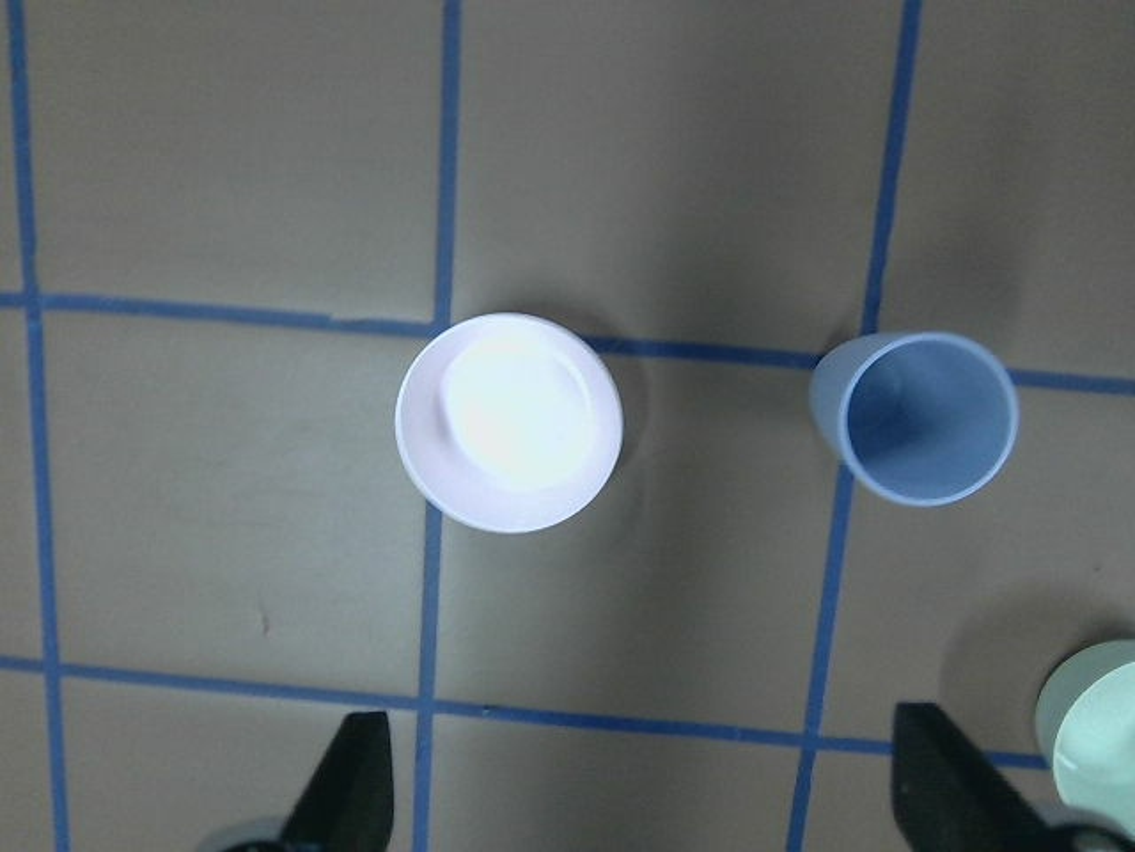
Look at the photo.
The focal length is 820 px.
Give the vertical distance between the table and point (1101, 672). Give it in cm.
2

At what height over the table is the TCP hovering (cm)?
33

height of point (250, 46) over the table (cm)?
0

